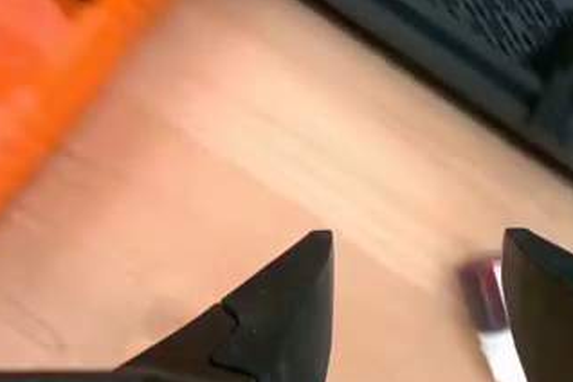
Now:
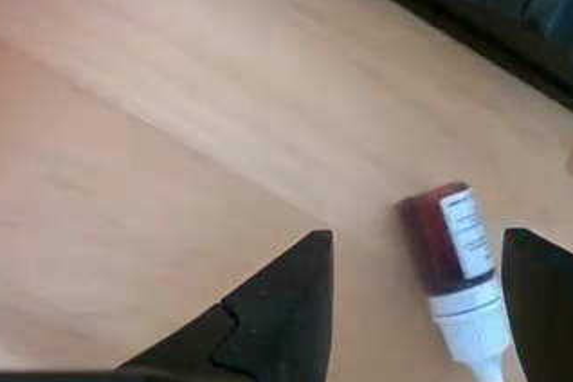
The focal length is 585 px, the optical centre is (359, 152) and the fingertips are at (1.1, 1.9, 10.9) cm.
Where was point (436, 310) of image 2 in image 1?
[485, 344]
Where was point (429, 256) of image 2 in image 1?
[483, 305]
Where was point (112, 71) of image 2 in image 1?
[258, 157]
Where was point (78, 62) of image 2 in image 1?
[234, 150]
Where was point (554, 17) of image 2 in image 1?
out of view
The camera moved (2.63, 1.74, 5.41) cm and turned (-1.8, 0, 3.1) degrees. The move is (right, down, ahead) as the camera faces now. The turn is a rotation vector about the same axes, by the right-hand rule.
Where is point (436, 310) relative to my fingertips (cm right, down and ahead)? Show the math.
In image 1: (485, 344)
Lens distortion: small
Corrected for the turn = (485, 344) rotated by (1.8, 0, -3.1) degrees = (493, 317)
Shift in x = 493 - 436 = 57 px
Pixels from centre = 493 - 359 = 134 px
Depth = (focal length * move right - pixels from centre * move ahead) / shift = (585 * 2.63 - 134 * 5.41) / 57 = (1538.55 - 724.94) / 57 = 813.61 / 57 = 14.3 cm
Right of the camera = (x - centre x) * depth / focal length = (436 - 359) * 14.3 / 585 = 1.9 cm
Down from the camera = (y - centre y) * depth / focal length = (310 - 152) * 14.3 / 585 = 3.9 cm
From the fingertips = (right, down, depth) - fingertips = (1.9, 3.9, 14.3) - (1.1, 1.9, 10.9) = (0.8, 2.0, 3.4) cm
Would the fingertips close on that exact spot? no
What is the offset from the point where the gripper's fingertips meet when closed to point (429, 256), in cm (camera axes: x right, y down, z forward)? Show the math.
In image 1: (483, 305)
Lens distortion: small
Corrected for the turn = (483, 305) rotated by (1.8, 0, -3.1) degrees = (490, 279)
Shift in x = 490 - 429 = 61 px
Pixels from centre = 490 - 359 = 131 px
Depth = (focal length * move right - pixels from centre * move ahead) / shift = (585 * 2.63 - 131 * 5.41) / 61 = (1538.55 - 708.71) / 61 = 829.84 / 61 = 13.6 cm
Right of the camera = (x - centre x) * depth / focal length = (429 - 359) * 13.6 / 585 = 1.6 cm
Down from the camera = (y - centre y) * depth / focal length = (256 - 152) * 13.6 / 585 = 2.4 cm
From the fingertips = (right, down, depth) - fingertips = (1.6, 2.4, 13.6) - (1.1, 1.9, 10.9) = (0.5, 0.5, 2.7) cm
Would the fingertips close on that exact spot? no
